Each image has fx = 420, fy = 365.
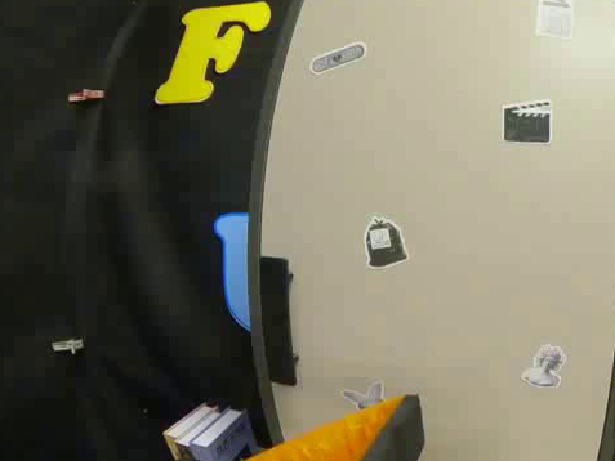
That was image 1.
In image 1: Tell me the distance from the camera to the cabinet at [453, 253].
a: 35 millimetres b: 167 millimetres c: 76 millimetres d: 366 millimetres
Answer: d
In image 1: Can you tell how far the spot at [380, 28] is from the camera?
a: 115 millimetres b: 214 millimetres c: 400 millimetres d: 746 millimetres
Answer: c
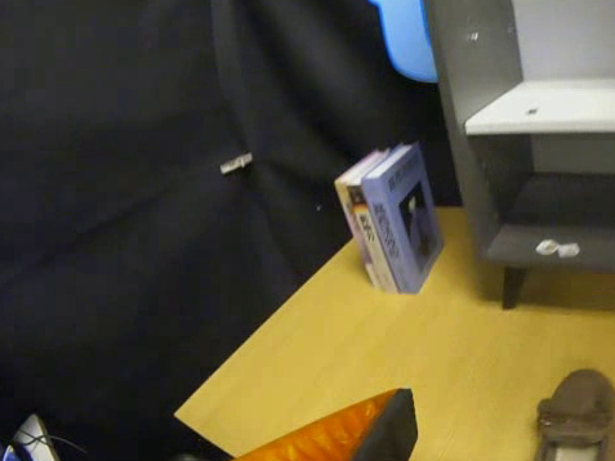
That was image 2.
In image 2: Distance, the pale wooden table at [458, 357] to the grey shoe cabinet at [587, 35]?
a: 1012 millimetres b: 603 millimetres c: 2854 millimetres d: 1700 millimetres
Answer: b
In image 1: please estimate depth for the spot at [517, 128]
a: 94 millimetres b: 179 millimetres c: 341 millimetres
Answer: c
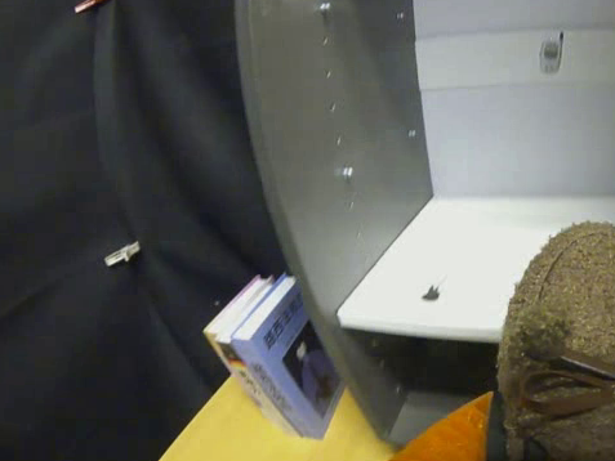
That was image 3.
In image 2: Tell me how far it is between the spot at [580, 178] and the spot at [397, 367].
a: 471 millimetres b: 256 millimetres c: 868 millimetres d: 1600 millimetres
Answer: a
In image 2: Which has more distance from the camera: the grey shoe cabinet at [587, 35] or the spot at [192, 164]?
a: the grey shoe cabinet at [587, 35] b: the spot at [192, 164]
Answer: b
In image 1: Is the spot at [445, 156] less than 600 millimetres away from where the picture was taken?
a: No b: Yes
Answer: b
